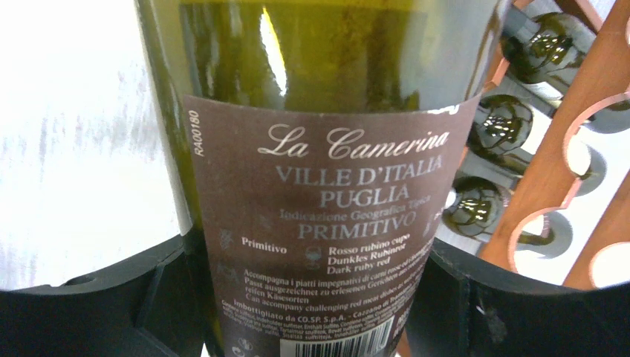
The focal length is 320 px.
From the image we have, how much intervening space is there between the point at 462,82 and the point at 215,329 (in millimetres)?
84

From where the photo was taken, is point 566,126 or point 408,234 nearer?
point 408,234

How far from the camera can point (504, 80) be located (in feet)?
1.18

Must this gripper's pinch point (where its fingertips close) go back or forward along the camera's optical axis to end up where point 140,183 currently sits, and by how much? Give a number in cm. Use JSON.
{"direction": "forward", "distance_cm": 10.3}

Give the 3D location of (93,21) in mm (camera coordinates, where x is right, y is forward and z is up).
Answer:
(-141, 206, 104)

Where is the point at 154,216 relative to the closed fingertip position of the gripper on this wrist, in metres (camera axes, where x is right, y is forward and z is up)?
(-0.127, 0.117, -0.010)

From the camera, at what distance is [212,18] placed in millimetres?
47

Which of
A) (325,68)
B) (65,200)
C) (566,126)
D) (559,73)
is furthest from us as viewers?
(559,73)

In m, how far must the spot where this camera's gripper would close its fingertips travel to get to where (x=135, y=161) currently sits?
0.17

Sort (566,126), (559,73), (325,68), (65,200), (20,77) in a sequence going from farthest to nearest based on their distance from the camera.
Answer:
(559,73), (566,126), (65,200), (20,77), (325,68)

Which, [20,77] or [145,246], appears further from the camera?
[145,246]

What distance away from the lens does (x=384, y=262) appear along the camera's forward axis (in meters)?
0.07

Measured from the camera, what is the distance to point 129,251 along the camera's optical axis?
10.50 inches

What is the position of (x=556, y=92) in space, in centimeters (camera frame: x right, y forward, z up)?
(27.3, 35.3, 10.0)

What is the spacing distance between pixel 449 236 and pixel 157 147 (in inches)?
13.40

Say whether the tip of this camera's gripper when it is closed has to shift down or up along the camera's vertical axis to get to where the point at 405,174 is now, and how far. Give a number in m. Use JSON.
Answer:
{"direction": "up", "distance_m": 0.019}

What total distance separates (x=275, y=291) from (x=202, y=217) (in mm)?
21

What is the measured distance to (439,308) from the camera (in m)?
0.09

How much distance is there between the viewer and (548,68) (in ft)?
1.10

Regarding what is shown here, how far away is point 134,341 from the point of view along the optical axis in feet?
0.24

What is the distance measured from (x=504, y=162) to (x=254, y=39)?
1.286ft

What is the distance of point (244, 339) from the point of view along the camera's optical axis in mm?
77

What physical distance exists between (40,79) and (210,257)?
21.8 cm

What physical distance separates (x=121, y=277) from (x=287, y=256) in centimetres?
4.4

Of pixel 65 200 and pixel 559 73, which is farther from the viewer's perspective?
pixel 559 73

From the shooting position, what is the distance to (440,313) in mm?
88

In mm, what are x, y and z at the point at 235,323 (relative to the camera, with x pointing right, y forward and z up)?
(-18, 75, -33)
